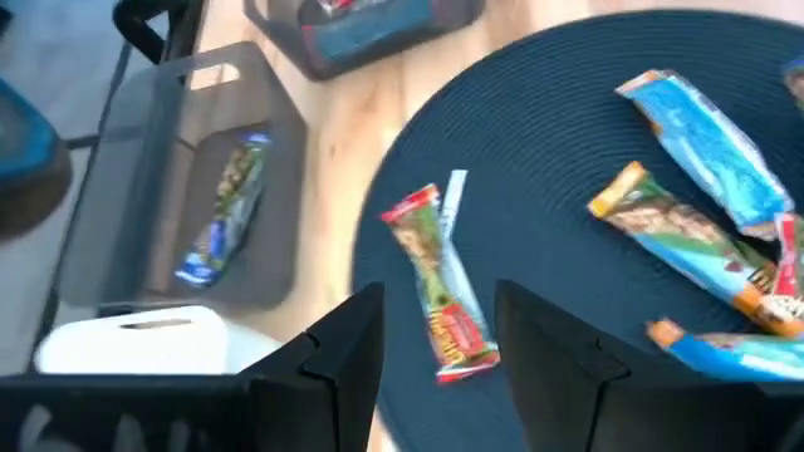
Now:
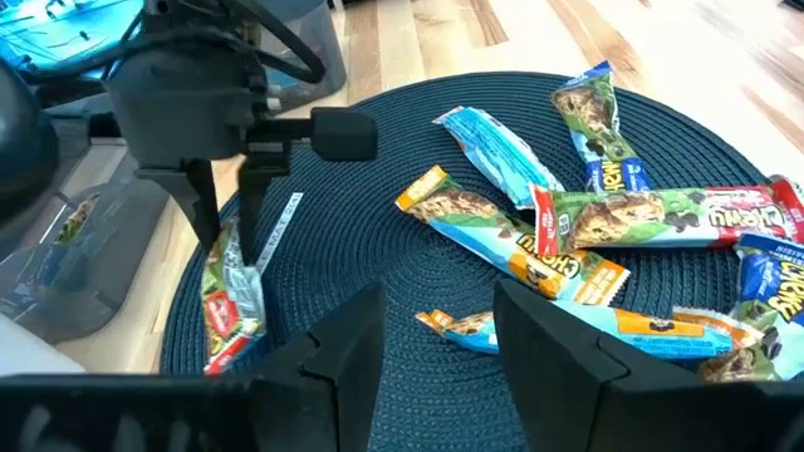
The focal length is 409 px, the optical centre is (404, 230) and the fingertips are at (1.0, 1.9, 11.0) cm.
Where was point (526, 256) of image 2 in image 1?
[760, 296]
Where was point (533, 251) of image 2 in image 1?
[768, 291]
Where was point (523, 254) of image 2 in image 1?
[756, 292]
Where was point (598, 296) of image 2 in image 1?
out of view
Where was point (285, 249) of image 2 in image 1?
[461, 240]
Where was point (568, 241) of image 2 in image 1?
out of view
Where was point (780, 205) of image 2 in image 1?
out of view
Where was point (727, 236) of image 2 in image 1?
out of view
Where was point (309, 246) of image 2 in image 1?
[489, 241]
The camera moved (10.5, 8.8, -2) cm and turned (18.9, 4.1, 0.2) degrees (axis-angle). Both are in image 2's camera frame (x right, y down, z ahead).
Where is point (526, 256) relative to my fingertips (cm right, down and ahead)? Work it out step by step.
Same point in image 1: (760, 296)
Lens distortion: small
Corrected for the turn = (760, 296) rotated by (-18.9, -4.1, -0.2) degrees = (748, 438)
Disparity in x = 748 - 526 = 222 px
Pixels from centre = 748 - 404 = 344 px
Depth = (focal length · move right - pixels from centre · move ahead) / disparity = (409 · 10.5 - 344 · (-2)) / 222 = (4294.5 - (-688)) / 222 = 4982.5 / 222 = 22.4 cm
Right of the camera = (x - centre x) · depth / focal length = (526 - 404) · 22.4 / 409 = 6.7 cm
Down from the camera = (y - centre y) · depth / focal length = (256 - 230) · 22.4 / 409 = 1.4 cm
From the fingertips = (right, down, depth) - fingertips = (6.7, 1.4, 22.4) - (1.0, 1.9, 11.0) = (5.7, -0.5, 11.4) cm
Between the fingers? no
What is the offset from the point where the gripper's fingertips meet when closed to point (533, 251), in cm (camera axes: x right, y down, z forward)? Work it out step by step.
Same point in image 1: (768, 291)
Lens distortion: small
Corrected for the turn = (768, 291) rotated by (-18.9, -4.1, -0.2) degrees = (754, 432)
Disparity in x = 754 - 533 = 221 px
Pixels from centre = 754 - 404 = 350 px
Depth = (focal length · move right - pixels from centre · move ahead) / disparity = (409 · 10.5 - 350 · (-2)) / 221 = (4294.5 - (-700)) / 221 = 4994.5 / 221 = 22.6 cm
Right of the camera = (x - centre x) · depth / focal length = (533 - 404) · 22.6 / 409 = 7.1 cm
Down from the camera = (y - centre y) · depth / focal length = (251 - 230) · 22.6 / 409 = 1.2 cm
From the fingertips = (right, down, depth) - fingertips = (7.1, 1.2, 22.6) - (1.0, 1.9, 11.0) = (6.1, -0.7, 11.6) cm
Between the fingers? no
